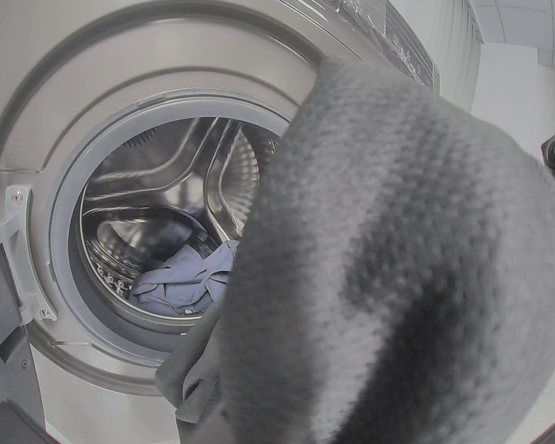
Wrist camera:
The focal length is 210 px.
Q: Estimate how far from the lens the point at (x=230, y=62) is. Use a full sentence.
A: By my estimate, the point at (x=230, y=62) is 14.8 cm from the camera.
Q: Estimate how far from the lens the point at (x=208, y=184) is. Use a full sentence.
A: By my estimate, the point at (x=208, y=184) is 44.5 cm from the camera.
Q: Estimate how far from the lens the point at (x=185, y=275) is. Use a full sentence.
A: By my estimate, the point at (x=185, y=275) is 36.6 cm from the camera.
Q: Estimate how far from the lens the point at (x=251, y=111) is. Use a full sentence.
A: By my estimate, the point at (x=251, y=111) is 16.7 cm from the camera.
